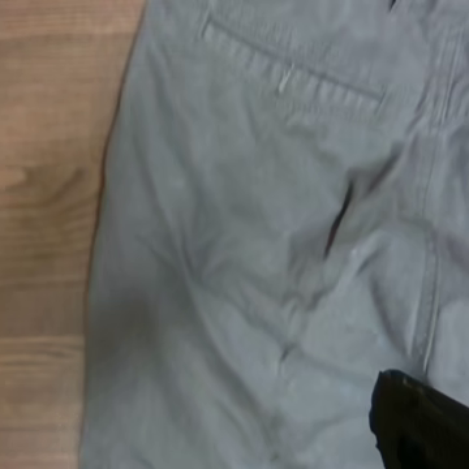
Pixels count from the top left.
Compute the distance along the gripper's forward axis from the finger tips to the mid-grey woven shorts at x=344, y=229. In cm, please. Roughly is fine.
Answer: 20 cm
how far left-right is the mid-grey woven shorts at x=344, y=229 relative to the hand
In cm, please. Roughly is fine.
Answer: 12 cm to the right
